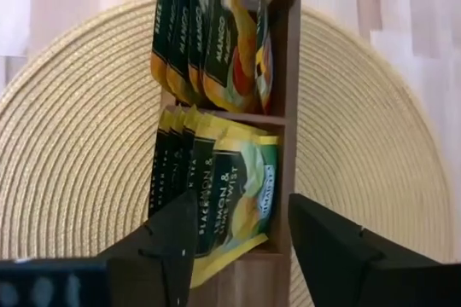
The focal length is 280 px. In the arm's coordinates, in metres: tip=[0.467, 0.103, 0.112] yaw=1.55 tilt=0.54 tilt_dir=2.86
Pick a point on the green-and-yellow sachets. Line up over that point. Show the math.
Green-and-yellow sachets: at (224, 192)
Where the gripper would land: (237, 204)
Gap right in the picture ≈ -0.007 m
Gap up in the picture ≈ 0.005 m
Picture right, in the arm's axes = (cos(yaw), sin(yaw)) = (cos(1.55), sin(1.55)) = (0.021, 1.000)
Picture up, in the arm's axes = (-sin(yaw), cos(yaw)) = (-1.000, 0.021)
Move = gap right × picture right + gap up × picture up = -0.007 × (0.021, 1.000) + 0.005 × (-1.000, 0.021) = (-0.005, -0.007) m
Goal = tip + move = (0.467, 0.103) + (-0.005, -0.007) = (0.462, 0.096) m
Distance to move = √((-0.005)² + (-0.007)²) = 0.009 m
Lined up to begin with (within 0.02 m)? 0.009 < 0.02, so yes
